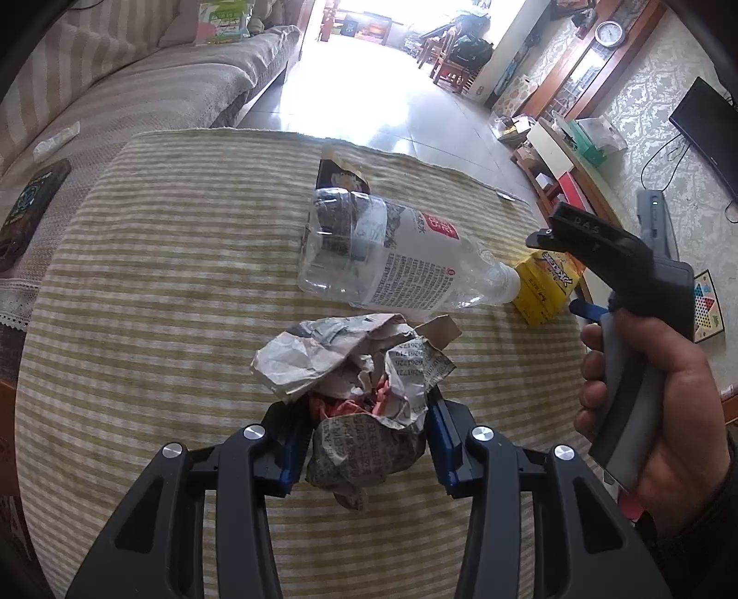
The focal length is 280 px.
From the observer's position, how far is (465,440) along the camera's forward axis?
0.248 feet

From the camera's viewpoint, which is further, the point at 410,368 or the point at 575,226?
the point at 575,226

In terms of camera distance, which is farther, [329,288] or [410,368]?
[329,288]

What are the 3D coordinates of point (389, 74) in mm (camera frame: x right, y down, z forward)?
(169, -1984, 1771)

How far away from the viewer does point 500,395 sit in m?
0.193

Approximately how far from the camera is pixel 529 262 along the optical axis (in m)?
0.215

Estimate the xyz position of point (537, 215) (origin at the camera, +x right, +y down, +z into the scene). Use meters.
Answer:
(0.915, -0.519, 1.295)

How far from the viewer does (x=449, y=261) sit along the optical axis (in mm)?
153

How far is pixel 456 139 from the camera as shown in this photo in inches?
55.48

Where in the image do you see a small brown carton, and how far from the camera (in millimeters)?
(341, 175), 194 millimeters

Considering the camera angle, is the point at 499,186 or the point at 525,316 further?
the point at 499,186

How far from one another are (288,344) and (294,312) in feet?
0.257

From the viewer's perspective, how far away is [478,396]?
0.611 feet

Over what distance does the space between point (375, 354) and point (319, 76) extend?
6.690ft

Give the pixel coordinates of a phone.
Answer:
(27,207)

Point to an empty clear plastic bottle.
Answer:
(392, 262)

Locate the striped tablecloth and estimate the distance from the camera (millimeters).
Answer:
(161, 276), 151 millimeters

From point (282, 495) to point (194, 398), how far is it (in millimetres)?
97

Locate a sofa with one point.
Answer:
[138, 92]

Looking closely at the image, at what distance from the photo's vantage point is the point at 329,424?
0.274 ft

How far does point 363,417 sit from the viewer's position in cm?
8.3

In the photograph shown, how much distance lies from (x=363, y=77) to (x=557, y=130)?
54.39 inches
